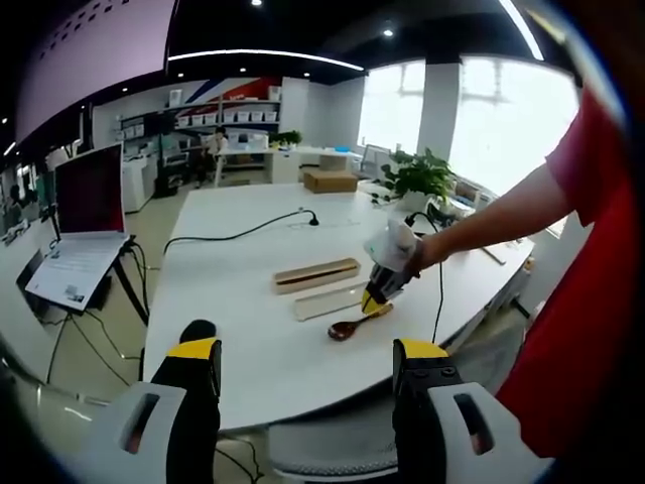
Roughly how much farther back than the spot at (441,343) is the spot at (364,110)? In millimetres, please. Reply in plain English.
By about 3641 millimetres.

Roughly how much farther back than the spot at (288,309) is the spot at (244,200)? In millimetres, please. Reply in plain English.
By about 545 millimetres.

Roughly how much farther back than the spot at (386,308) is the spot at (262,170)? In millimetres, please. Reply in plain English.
By about 4222 millimetres.

